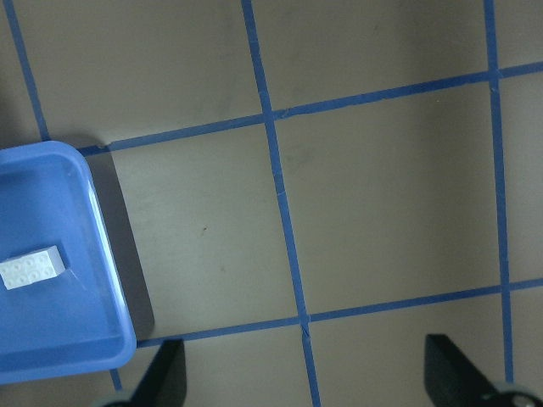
point (x=433, y=291) distance to camera: 0.461 m
estimated 3D distance, point (x=237, y=385) to point (x=93, y=335): 0.188 m
estimated 3D distance, point (x=204, y=229) to point (x=433, y=291): 0.277 m
point (x=93, y=335) camera depth: 0.480 m
nearer to lens (point (x=196, y=96) / point (x=237, y=385)): point (x=196, y=96)
sensor-to-point (x=389, y=294) distance: 0.463 m
point (x=316, y=178) distance from lens: 0.435 m
